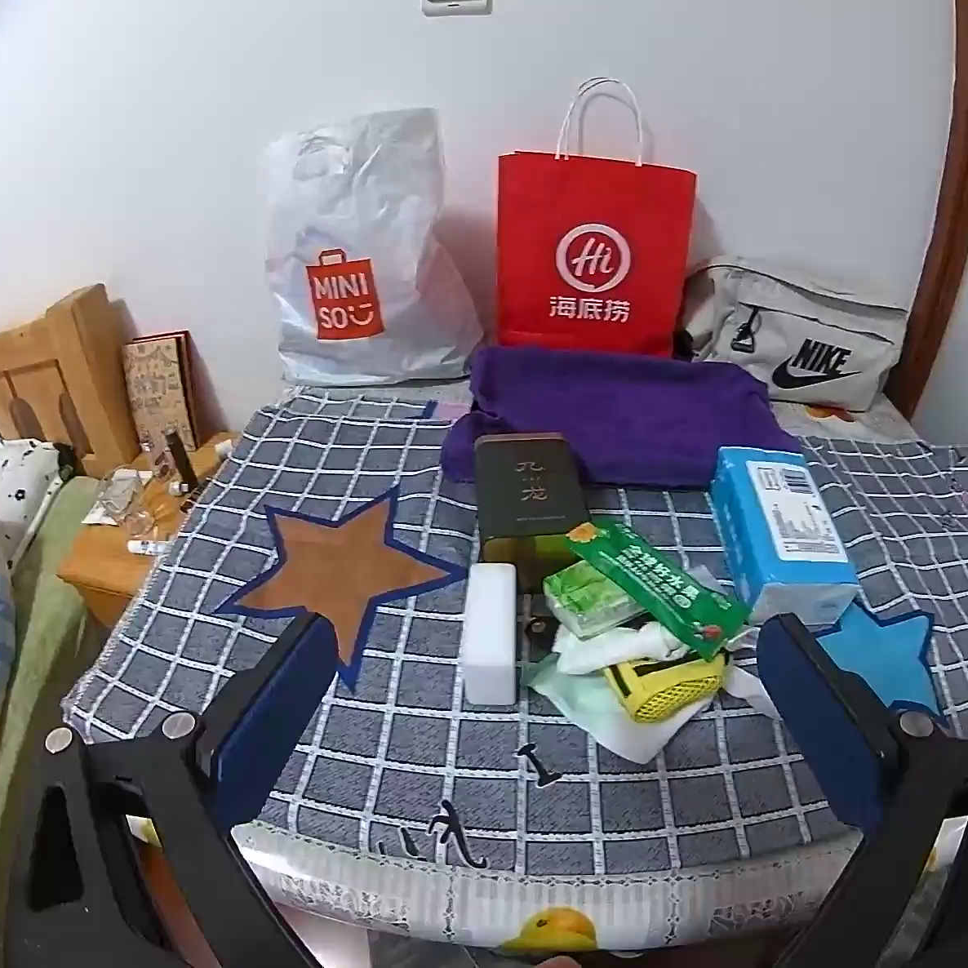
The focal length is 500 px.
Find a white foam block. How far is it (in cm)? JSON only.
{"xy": [486, 653], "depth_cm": 27.0}
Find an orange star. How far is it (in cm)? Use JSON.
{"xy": [336, 571], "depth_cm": 36.5}
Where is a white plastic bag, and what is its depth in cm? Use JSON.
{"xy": [373, 303], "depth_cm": 49.1}
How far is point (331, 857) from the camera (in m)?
0.201
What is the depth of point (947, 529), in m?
0.441
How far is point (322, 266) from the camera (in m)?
0.463
